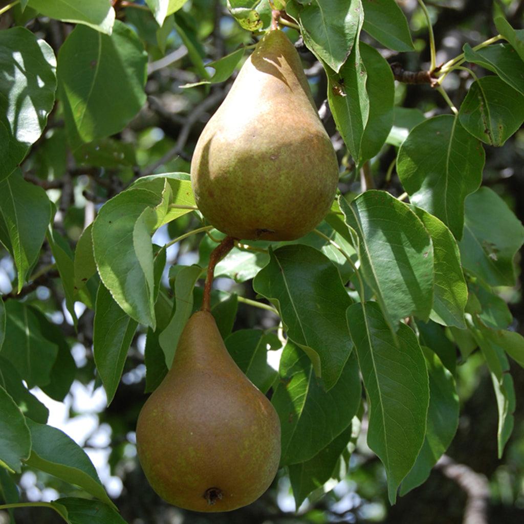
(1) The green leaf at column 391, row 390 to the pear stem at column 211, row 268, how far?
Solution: 10.6 centimetres
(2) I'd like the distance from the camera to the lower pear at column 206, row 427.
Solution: 54.8 centimetres
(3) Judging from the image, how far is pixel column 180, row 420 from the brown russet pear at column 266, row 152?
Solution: 12.8 centimetres
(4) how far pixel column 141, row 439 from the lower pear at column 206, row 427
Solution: 3.5 centimetres
